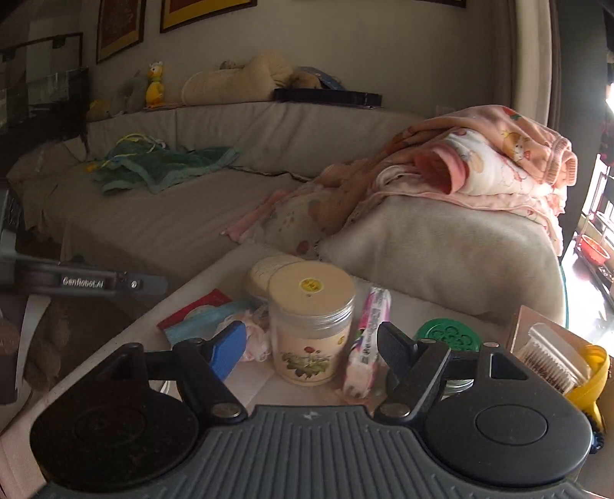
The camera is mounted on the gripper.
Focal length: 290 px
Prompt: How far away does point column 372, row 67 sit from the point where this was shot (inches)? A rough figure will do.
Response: Around 36 in.

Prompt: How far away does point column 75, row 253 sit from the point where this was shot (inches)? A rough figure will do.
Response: Around 32 in.

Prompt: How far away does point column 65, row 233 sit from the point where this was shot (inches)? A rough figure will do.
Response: Around 31 in.

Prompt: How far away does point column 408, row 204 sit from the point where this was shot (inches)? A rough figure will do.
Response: Around 13 in.

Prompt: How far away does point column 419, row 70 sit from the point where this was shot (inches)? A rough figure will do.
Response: Around 34 in.

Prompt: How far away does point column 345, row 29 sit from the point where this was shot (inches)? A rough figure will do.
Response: Around 34 in.

